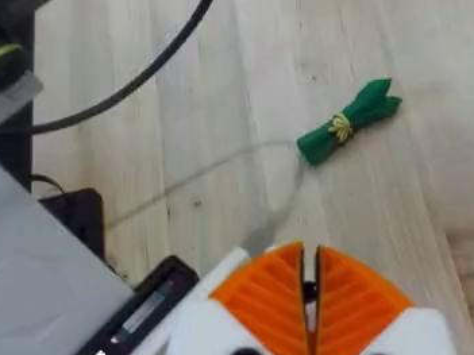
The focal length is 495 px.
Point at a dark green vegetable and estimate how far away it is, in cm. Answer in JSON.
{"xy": [350, 119], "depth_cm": 42.1}
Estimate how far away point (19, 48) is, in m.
0.147
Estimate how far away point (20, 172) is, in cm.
47.1
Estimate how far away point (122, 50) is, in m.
0.507
